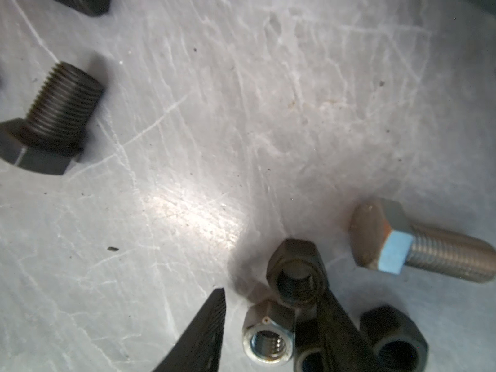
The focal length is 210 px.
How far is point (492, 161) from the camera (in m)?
0.08
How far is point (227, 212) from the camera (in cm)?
9.8
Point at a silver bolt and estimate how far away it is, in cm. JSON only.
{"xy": [391, 242], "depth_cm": 6.7}
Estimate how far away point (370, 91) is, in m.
0.08
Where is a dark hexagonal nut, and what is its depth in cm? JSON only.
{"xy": [296, 273], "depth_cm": 9.5}
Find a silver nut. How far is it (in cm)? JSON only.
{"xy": [269, 321], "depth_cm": 9.4}
